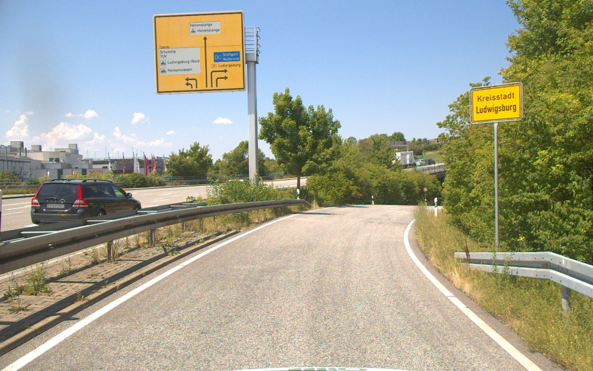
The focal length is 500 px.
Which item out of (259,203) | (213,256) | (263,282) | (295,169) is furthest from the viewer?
(295,169)

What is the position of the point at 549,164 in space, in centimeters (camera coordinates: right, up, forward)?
(448, 30, 899)

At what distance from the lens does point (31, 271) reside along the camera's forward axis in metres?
6.67

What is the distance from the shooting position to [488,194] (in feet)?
33.6

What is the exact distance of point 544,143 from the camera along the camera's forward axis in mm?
9234

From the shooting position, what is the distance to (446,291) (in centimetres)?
740

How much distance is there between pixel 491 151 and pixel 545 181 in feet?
9.58

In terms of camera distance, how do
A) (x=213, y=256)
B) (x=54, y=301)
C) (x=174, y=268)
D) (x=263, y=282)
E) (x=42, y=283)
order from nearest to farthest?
(x=54, y=301) → (x=42, y=283) → (x=263, y=282) → (x=174, y=268) → (x=213, y=256)

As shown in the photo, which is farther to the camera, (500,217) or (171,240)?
(171,240)

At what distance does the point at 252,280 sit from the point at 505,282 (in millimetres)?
3685

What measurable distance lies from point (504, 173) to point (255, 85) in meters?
15.4

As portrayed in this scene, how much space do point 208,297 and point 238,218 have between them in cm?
1049

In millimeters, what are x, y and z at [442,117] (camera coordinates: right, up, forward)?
(4729, 2069, 16742)

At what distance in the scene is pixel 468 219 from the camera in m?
15.5

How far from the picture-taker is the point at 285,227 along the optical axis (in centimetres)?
1705

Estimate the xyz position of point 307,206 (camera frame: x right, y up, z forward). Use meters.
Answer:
(0.38, -1.34, 29.50)

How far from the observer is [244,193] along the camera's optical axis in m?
21.2

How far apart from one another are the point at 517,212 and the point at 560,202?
3.52 ft

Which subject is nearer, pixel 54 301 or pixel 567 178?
pixel 54 301

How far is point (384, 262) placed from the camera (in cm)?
1009

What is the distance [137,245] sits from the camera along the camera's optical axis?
10.9 m

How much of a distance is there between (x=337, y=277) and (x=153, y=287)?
296cm

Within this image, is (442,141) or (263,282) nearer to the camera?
(263,282)
